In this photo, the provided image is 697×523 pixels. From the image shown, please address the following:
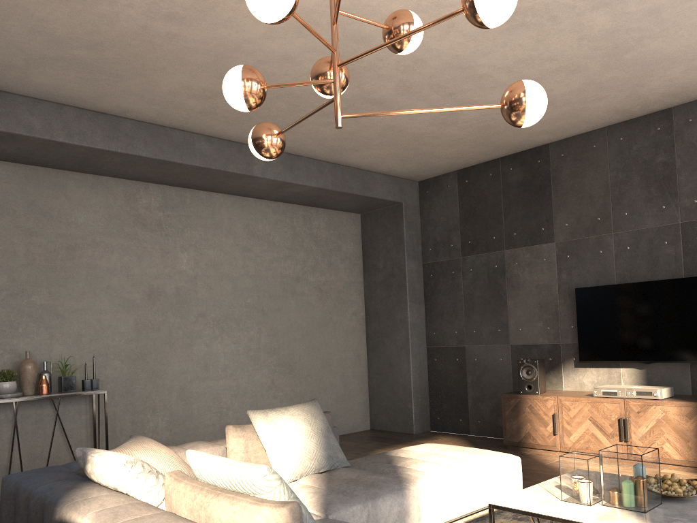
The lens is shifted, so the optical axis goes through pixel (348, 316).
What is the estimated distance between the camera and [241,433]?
11.4 ft

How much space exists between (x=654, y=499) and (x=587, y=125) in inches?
156

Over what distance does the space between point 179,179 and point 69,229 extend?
43.5 inches

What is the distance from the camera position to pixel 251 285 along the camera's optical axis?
6548 mm

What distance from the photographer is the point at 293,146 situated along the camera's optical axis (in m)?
5.87

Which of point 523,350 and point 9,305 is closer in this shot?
point 9,305

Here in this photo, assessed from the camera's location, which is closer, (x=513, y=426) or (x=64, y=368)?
(x=64, y=368)

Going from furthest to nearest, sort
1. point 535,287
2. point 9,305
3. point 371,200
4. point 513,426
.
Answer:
point 371,200 → point 535,287 → point 513,426 → point 9,305

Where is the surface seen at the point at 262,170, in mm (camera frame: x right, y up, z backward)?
(-834, 1414, -5824)

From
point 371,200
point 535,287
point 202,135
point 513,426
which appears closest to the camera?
point 202,135

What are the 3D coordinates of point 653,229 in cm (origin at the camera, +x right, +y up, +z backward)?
(272, 77, -536)

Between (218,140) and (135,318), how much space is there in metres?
1.83

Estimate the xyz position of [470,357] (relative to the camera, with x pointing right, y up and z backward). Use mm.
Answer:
(1390, -469, -6840)

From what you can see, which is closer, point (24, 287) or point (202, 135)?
point (24, 287)

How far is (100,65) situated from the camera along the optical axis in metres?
4.00

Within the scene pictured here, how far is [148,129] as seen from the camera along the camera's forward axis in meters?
5.06

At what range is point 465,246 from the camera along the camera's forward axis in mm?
6885

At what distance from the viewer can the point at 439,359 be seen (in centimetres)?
717

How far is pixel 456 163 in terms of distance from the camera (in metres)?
6.68

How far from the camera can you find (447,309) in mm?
7076

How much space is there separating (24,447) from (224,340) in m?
2.09

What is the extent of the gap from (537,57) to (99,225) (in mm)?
3934

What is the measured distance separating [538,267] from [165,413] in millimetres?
4021
